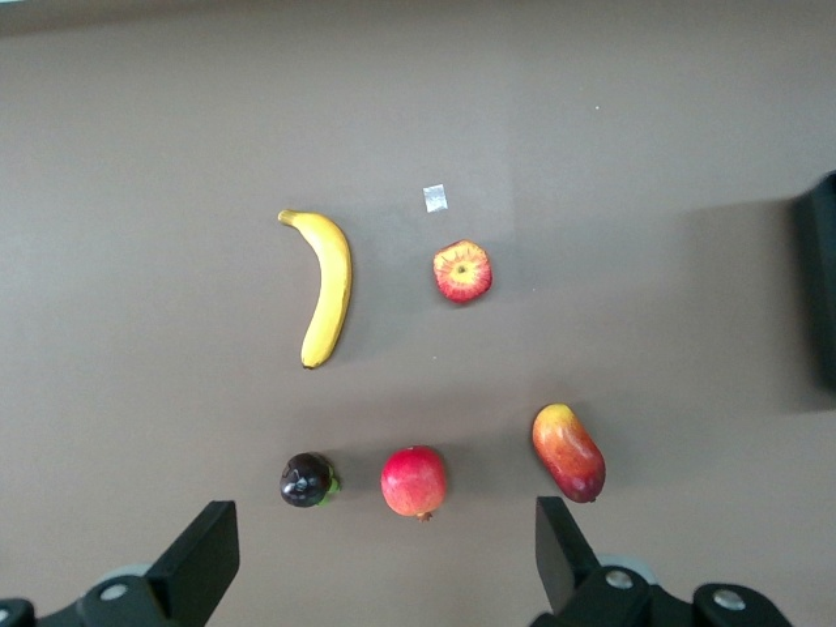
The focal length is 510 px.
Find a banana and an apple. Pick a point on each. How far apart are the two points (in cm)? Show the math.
Banana: pixel (318, 229), depth ≈ 58.7 cm
Apple: pixel (460, 264), depth ≈ 55.3 cm
Difference in the image plane ≈ 16.8 cm
Depth difference = 58.7 − 55.3 = 3.4 cm
Distance = √(difference in the image plane² + depth difference²) = √(16.8² + 3.4²) = 17.1 cm
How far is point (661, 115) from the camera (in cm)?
58.4
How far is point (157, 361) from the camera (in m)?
0.635
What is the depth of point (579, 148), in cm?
59.1
